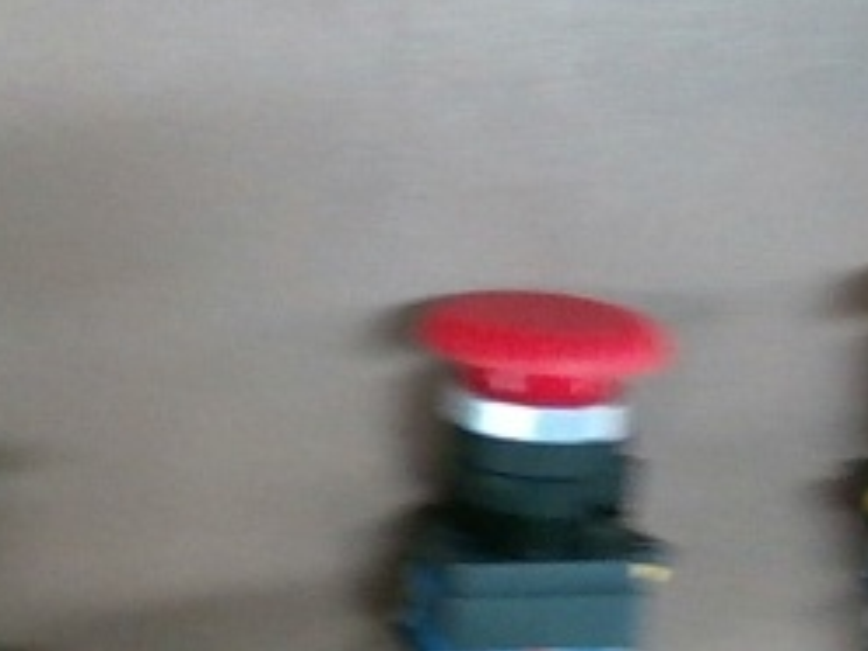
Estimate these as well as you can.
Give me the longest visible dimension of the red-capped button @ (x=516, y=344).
The span of the red-capped button @ (x=516, y=344) along its longest direction is 37 mm.
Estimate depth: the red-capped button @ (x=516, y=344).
From where the picture was taken, the red-capped button @ (x=516, y=344) is about 206 mm away.
